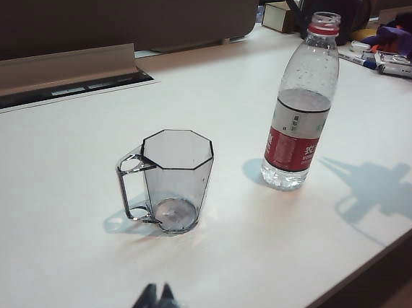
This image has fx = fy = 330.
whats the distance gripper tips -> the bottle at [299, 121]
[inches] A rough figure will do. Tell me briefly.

14 inches, roughly.

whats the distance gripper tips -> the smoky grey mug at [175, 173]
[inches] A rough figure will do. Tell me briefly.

9 inches, roughly.

